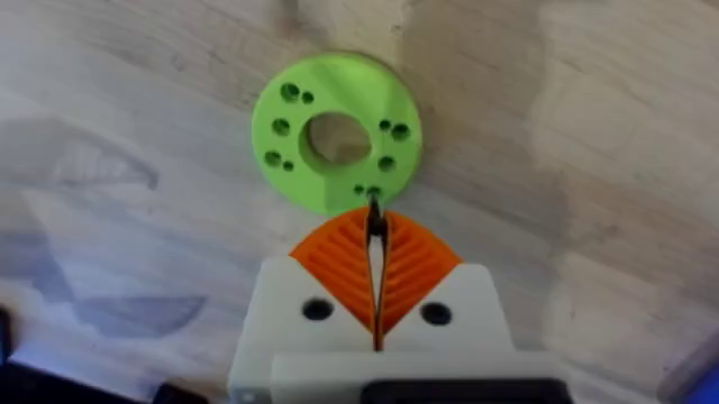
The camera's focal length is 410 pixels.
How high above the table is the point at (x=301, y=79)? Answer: It's 2.0 centimetres up.
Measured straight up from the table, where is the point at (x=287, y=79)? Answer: Its height is 2.0 centimetres.
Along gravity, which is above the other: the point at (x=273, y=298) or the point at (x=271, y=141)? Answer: It's the point at (x=273, y=298).
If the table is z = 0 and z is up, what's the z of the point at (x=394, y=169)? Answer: It's 1.9 centimetres up.
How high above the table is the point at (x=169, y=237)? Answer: Its height is 0.0 centimetres.
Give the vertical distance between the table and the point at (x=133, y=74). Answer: Its height is 0.0 centimetres.
